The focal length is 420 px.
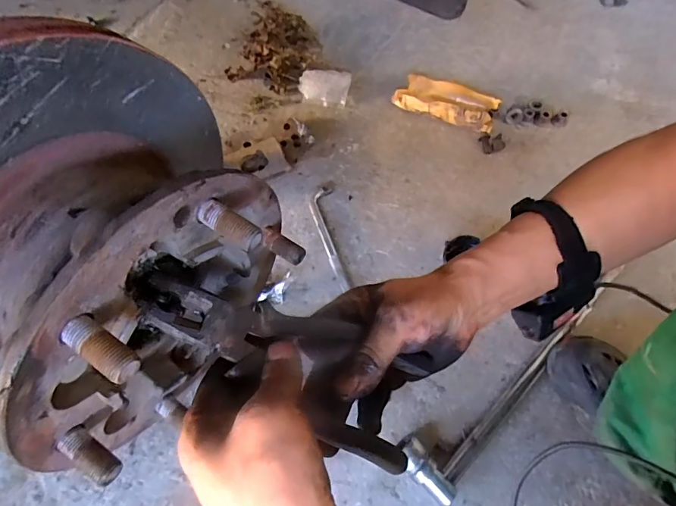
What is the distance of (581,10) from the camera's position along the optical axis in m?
0.954

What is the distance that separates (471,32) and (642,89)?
1.191 feet

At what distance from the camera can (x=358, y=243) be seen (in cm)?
66.9

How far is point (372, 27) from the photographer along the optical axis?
2.891 ft

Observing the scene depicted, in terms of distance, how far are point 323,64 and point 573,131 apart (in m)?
0.497

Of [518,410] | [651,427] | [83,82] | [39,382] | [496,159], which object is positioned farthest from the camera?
[496,159]

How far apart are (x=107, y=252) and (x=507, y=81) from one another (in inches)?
33.97

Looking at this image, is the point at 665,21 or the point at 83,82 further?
the point at 665,21

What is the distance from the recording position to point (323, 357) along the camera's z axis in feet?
0.904

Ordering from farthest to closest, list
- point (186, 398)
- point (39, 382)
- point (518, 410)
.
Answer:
1. point (518, 410)
2. point (186, 398)
3. point (39, 382)

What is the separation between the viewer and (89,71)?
0.220 meters

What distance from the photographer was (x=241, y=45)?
0.849 meters

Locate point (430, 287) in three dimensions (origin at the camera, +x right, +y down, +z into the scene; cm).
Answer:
(6.3, 2.4, 28.7)

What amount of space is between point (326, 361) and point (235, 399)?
6.5cm

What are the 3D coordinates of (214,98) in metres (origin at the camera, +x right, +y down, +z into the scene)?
(-0.232, -0.291, 0.795)

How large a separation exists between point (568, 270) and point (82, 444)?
0.334m

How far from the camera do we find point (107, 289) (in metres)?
0.187

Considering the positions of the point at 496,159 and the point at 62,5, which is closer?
the point at 496,159

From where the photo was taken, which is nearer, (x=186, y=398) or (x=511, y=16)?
(x=186, y=398)

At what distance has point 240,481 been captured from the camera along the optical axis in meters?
0.188

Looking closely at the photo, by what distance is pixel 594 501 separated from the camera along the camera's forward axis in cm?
51.2

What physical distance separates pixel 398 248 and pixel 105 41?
510 mm

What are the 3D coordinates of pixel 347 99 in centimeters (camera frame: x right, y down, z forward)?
(1.8, -29.3, 80.6)
